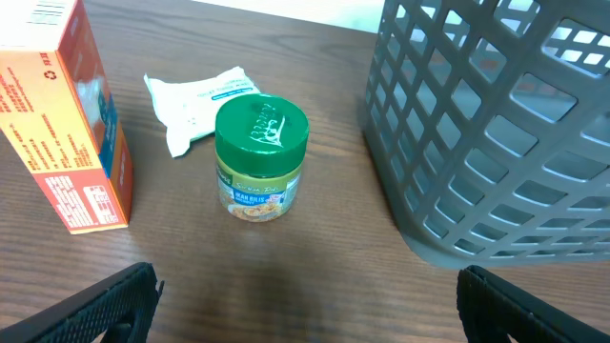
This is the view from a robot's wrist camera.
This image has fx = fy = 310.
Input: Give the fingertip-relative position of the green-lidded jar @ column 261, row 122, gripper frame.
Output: I can touch the green-lidded jar @ column 261, row 122 with my fingertips by moving 3.1 cm to the left, 0.9 cm up and 13.7 cm forward.
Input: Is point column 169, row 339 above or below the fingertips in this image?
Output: In the image, point column 169, row 339 is below the fingertips.
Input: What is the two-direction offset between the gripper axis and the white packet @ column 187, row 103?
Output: In the plane normal to the approach direction, the tool must move to align with the white packet @ column 187, row 103 by 11.2 cm to the left and 0.3 cm up.
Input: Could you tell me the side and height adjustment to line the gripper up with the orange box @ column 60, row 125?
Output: The lateral and vertical move bringing the gripper in line with the orange box @ column 60, row 125 is 12.9 cm to the left and 2.4 cm up.
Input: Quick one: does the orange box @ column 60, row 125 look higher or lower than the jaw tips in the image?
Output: The orange box @ column 60, row 125 is higher in the image.
